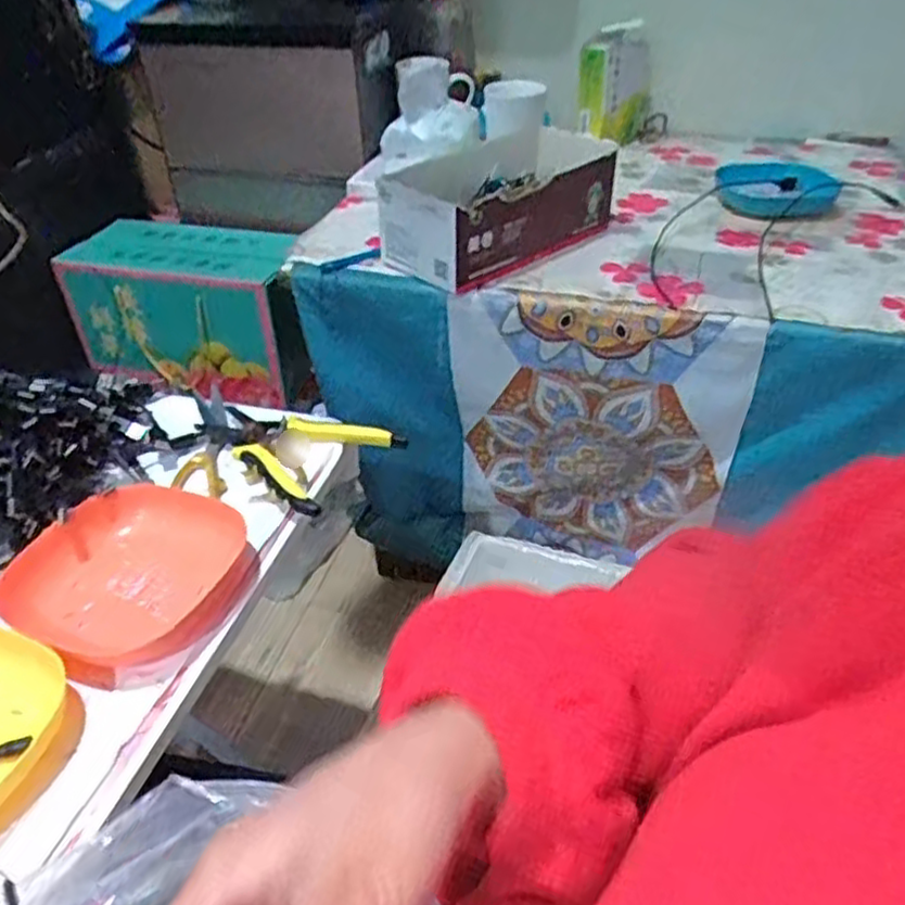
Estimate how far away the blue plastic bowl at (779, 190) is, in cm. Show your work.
Edge pixels: (715, 186), (842, 186)
Physical size: about 15.9 cm
Size in the image = 842 - 715 = 127 px
Focal length: about 770 px
Distance = focal length * physical size / size in the image = 770 * 15.9 / 127 = 96.4 cm
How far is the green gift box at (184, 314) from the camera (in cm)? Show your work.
Edge pixels: (63, 299), (300, 323)
Physical size: about 34.2 cm
Size in the image = sqrt((300 - 63)^2 + (323 - 299)^2) = 238 px
Distance = focal length * physical size / size in the image = 770 * 34.2 / 238 = 110.6 cm
